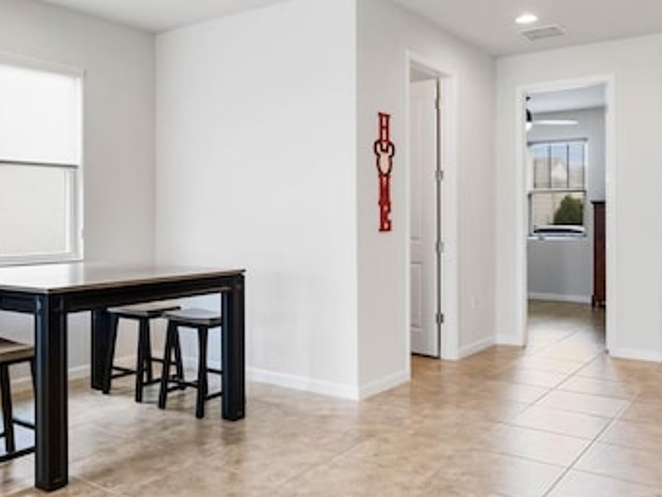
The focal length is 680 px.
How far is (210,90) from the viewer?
513cm

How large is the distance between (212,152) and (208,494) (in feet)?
9.46

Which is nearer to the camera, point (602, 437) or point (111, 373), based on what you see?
point (602, 437)

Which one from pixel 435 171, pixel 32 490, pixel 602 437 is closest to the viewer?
pixel 32 490

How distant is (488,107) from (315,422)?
3576 millimetres

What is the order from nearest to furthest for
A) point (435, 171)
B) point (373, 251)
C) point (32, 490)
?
point (32, 490) → point (373, 251) → point (435, 171)

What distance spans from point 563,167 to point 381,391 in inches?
252

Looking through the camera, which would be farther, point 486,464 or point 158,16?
point 158,16

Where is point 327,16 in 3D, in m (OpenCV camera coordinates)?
(-0.03, -1.54, 4.44)

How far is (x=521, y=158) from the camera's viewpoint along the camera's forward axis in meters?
6.29

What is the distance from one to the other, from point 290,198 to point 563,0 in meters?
2.31

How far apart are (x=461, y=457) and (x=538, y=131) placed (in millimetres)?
7510

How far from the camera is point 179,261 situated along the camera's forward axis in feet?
17.6

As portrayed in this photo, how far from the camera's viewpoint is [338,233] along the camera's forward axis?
448cm

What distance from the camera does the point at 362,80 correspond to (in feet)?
14.4

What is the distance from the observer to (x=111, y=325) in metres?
4.66

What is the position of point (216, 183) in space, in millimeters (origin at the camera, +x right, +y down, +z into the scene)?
(-877, -500, 5137)

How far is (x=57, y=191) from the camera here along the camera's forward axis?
487 cm

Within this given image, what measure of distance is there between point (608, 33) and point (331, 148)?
2704 mm

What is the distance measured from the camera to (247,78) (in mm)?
4889

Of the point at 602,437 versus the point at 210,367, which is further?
the point at 210,367

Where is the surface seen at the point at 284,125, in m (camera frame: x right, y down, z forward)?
(-0.33, -0.87, 4.71)

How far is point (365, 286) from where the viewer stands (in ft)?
14.7
